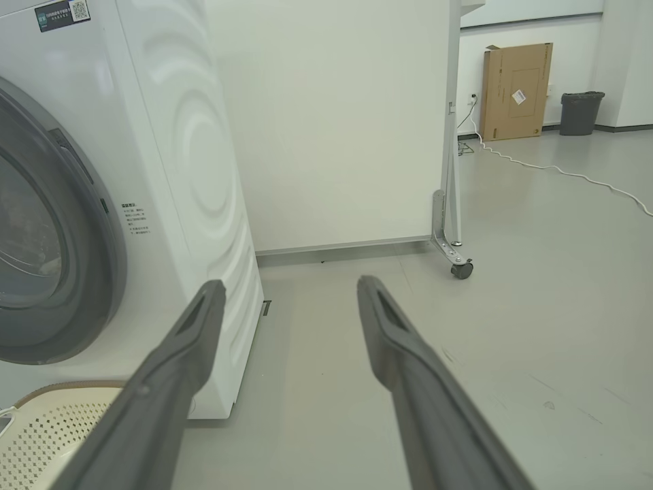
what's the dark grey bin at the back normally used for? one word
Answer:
trash
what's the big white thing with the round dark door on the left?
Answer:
a washing machine
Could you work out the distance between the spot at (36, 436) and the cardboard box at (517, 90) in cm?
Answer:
342.5 centimeters
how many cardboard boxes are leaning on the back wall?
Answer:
just one
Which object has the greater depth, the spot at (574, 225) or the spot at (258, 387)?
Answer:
The spot at (574, 225)
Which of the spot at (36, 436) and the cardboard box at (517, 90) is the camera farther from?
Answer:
The cardboard box
